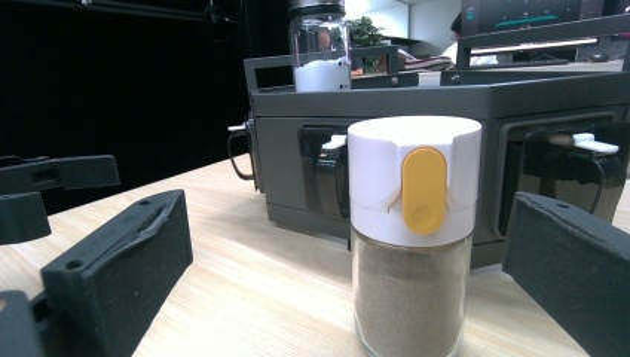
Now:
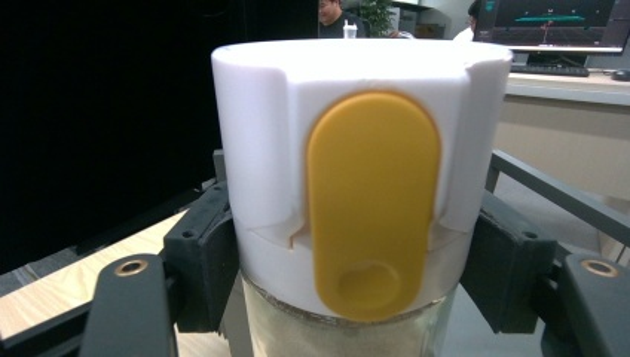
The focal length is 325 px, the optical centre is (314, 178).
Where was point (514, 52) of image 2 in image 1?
[499, 54]
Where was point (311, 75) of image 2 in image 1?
moved
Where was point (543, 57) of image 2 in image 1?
[525, 56]
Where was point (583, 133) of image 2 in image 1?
hidden
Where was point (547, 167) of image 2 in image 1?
hidden
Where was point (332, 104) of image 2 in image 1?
moved
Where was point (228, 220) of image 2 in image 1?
on the gripper
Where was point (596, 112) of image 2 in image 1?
hidden
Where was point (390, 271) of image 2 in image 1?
moved
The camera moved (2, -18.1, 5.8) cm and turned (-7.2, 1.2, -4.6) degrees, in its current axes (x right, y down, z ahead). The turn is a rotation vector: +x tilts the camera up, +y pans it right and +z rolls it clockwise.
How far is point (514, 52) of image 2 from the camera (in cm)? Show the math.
Match in image 1: (499, 54)
Lens distortion: small
Without the rotation = (499, 54) rotated by (7.2, -1.2, 4.6) degrees = (511, 23)
Shift in y = 23 - 52 = -29 px
Pixels from centre = 23 - 178 = -155 px
Depth = (focal length · move down - pixels from centre · move ahead) / shift = (325 · (-18.1) - (-155) · 5.8) / (-29) = (-5882.5 - (-899)) / (-29) = -4983.5 / (-29) = 171.8 cm
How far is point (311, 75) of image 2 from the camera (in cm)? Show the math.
Match in image 1: it moved, so can't triangulate
Depth ≈ 5.1 cm
